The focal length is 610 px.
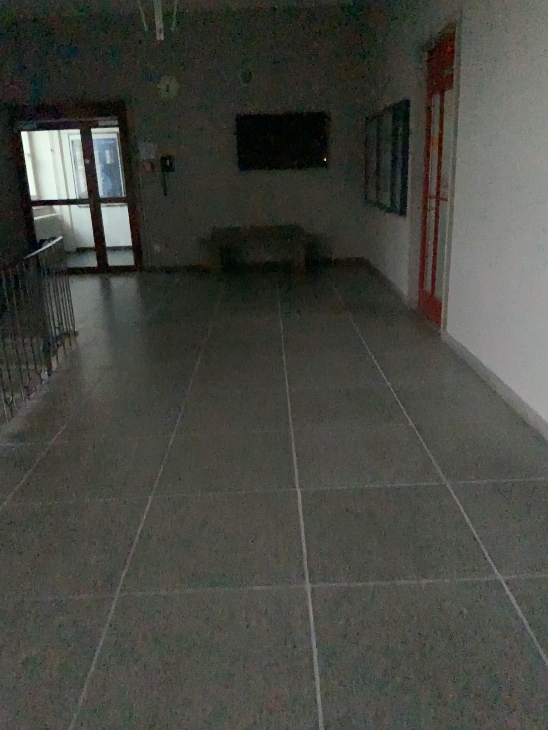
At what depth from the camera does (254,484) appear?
2.89 metres

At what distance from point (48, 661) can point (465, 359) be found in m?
3.44

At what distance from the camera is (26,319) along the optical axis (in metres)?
4.16

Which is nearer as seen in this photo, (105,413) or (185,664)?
(185,664)

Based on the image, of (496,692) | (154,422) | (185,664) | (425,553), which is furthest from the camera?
(154,422)

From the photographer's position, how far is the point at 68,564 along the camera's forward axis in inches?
93.1

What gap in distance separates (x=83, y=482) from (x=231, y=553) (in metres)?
0.99

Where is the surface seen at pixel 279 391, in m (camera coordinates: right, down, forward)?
(0.05, 0.22, 4.05)

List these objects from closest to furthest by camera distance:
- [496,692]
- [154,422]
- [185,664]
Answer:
[496,692]
[185,664]
[154,422]

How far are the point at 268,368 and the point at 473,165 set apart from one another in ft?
6.65

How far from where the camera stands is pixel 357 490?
280 cm

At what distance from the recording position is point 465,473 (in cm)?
290

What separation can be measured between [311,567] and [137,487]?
1025 millimetres

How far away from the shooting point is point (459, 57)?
4496mm

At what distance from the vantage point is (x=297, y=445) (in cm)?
328

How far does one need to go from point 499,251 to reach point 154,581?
2.85 m

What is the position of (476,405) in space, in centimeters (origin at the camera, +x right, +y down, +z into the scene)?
(123, 29, 367)

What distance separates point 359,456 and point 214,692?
1560 mm

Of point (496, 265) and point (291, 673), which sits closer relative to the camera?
point (291, 673)

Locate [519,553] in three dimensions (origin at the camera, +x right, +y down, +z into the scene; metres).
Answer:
(0.94, 0.75, 2.31)

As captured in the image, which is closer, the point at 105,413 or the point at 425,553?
the point at 425,553

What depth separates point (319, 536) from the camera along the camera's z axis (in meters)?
2.47

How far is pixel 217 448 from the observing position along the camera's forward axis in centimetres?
329
